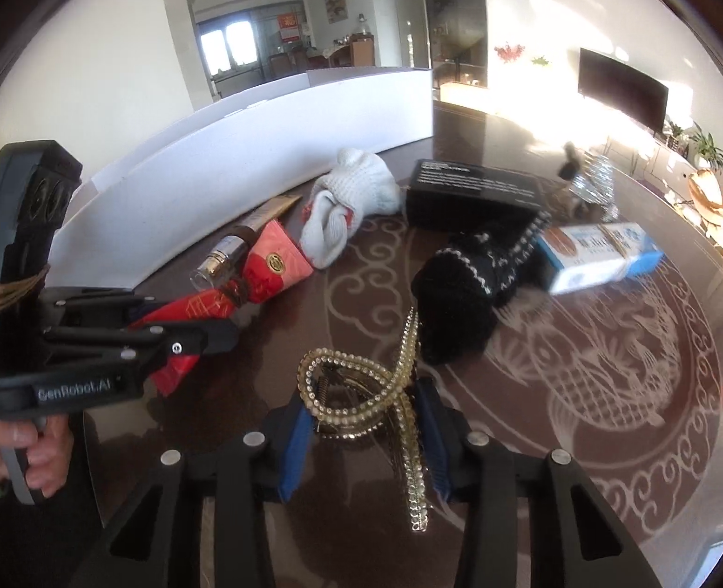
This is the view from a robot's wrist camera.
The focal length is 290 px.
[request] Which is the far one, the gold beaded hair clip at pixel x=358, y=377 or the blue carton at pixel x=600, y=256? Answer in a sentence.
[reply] That would be the blue carton.
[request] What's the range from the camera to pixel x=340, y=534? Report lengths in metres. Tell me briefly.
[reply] About 0.085 m.
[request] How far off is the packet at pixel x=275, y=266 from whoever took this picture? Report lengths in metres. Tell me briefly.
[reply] About 0.152 m from the camera.
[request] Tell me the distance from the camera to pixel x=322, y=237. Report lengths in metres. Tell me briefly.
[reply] Around 0.165 m.
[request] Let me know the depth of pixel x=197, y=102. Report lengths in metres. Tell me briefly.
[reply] Close to 2.481 m.
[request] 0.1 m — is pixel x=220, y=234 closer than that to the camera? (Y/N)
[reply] N.
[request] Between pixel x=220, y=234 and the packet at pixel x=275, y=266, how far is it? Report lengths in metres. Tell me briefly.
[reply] About 0.114 m apart.
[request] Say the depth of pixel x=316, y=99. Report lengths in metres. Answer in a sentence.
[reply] It's roughly 0.200 m from the lens.
